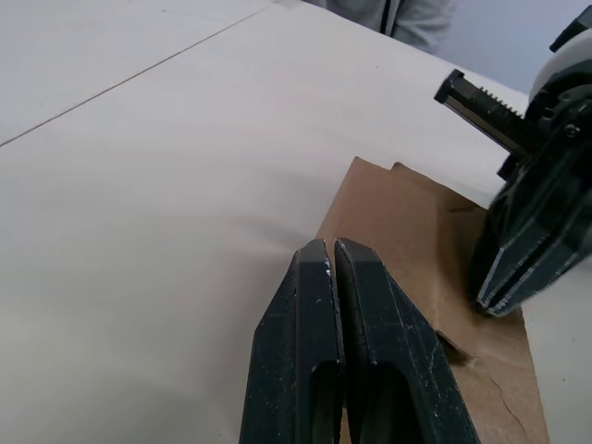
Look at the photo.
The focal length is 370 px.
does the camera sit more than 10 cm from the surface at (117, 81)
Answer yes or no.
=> Yes
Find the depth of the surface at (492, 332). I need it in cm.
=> Roughly 10.4 cm.
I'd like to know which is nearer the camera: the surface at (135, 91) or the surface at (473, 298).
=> The surface at (473, 298) is nearer.
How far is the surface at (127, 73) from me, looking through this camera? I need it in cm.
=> Somewhere near 27.4 cm.
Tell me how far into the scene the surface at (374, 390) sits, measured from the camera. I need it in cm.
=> The depth is 5.8 cm.
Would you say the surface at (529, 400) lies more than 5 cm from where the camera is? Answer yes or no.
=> Yes
